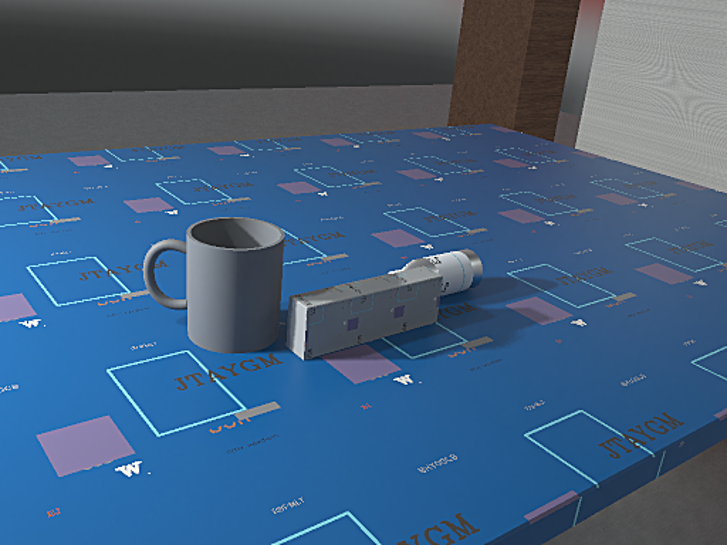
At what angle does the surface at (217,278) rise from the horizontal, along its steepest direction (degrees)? roughly 90 degrees
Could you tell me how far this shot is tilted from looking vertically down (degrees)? roughly 68 degrees
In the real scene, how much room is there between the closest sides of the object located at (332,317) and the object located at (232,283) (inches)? roughly 0.5 in
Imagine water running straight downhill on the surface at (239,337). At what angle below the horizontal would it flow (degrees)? roughly 89 degrees
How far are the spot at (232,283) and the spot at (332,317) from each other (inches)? roughly 3.7 in
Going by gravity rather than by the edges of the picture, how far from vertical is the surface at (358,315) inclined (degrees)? roughly 0 degrees
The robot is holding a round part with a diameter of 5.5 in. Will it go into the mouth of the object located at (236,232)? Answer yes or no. no
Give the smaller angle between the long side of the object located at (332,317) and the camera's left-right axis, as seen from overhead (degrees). roughly 38 degrees
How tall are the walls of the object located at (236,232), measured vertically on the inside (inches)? roughly 3.7 in
